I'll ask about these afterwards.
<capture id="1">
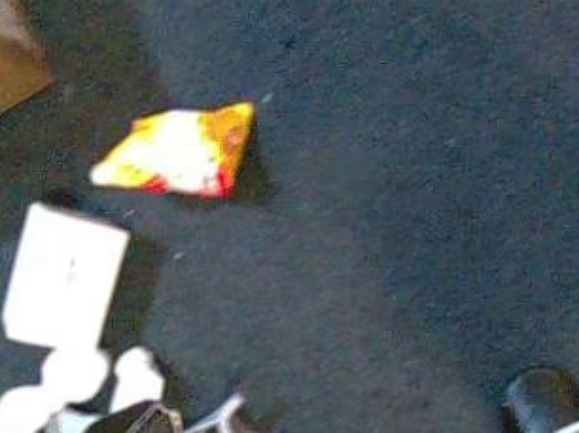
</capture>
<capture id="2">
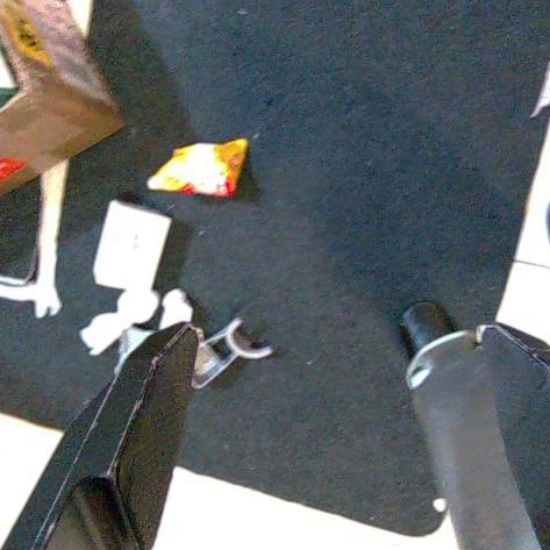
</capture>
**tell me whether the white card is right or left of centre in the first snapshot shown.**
Left

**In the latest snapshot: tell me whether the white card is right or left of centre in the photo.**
Left

